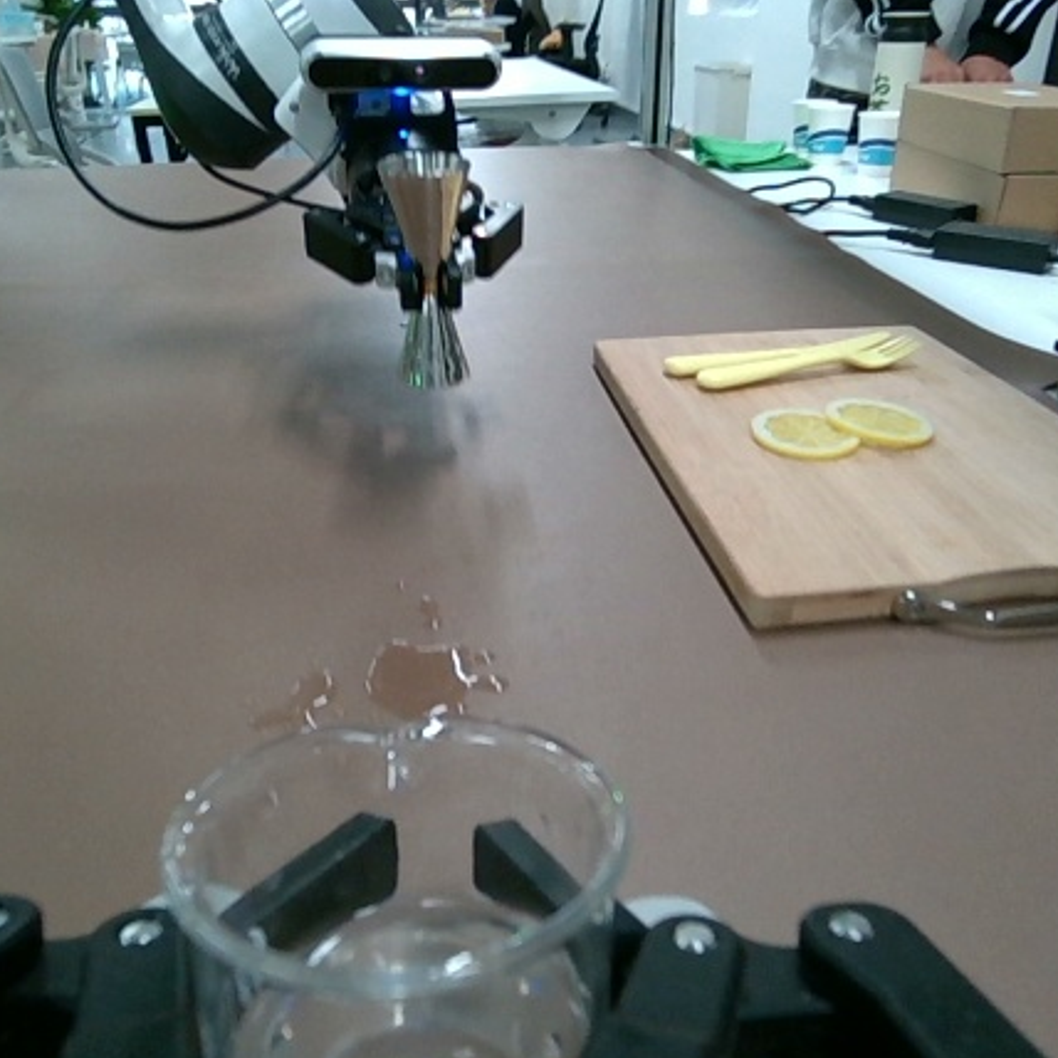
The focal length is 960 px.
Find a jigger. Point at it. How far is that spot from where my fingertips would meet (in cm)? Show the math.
Where the fingertips would meet: at (445, 848), depth ≈ 16.4 cm
Jigger: at (428, 181), depth ≈ 43.8 cm
Ahead = object depth - fingertip depth = 43.8 - 16.4 = 27.4 cm
Right of the fingertips ≈ -2.6 cm
Down from the fingertips ≈ -20.6 cm
Straight-line distance = √(ahead² + right² + down²) = √(27.4² + (-2.6)² + (-20.6)²) = 34.4 cm
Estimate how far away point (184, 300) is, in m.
0.841
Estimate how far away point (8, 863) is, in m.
0.293
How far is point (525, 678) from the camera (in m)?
0.370
